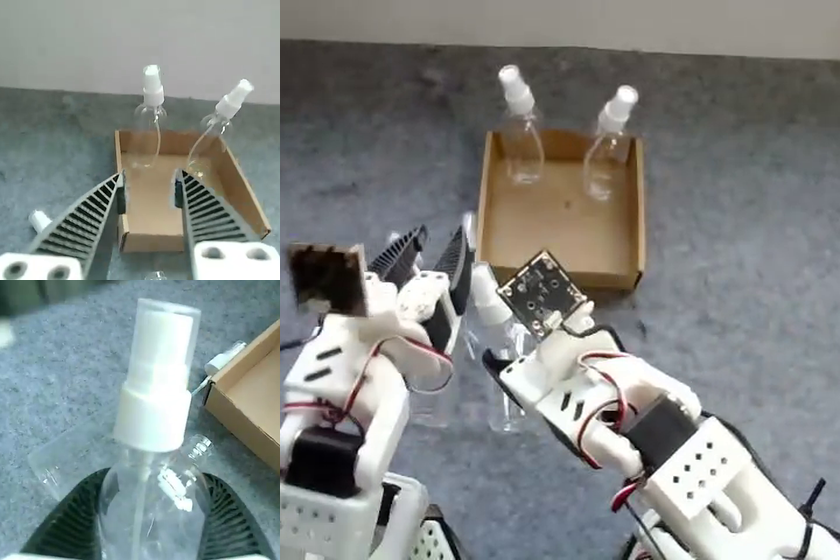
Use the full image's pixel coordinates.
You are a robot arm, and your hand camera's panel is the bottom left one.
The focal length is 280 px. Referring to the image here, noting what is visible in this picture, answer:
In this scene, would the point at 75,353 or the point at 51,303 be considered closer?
the point at 75,353

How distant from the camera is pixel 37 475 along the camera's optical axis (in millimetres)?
228

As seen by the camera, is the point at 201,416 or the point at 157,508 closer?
the point at 157,508

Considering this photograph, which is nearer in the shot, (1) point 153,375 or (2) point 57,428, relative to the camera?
(1) point 153,375

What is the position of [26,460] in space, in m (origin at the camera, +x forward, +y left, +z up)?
(0.234, 0.091, -0.033)

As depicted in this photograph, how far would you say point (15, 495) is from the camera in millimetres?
222

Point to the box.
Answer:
(256, 421)

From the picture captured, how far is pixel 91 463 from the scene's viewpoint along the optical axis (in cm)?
22.9

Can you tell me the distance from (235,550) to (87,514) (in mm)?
49

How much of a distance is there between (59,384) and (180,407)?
0.640ft

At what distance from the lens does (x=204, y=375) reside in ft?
0.843

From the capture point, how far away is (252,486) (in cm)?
21.1

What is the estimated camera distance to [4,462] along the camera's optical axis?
0.768 feet

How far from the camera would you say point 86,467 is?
228 millimetres

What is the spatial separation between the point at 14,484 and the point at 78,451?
0.053m

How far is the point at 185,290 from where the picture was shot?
0.994 feet

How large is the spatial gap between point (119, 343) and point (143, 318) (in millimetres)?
202

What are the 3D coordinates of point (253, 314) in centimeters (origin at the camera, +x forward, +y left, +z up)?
(28.4, -11.8, 11.0)

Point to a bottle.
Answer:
[152,506]
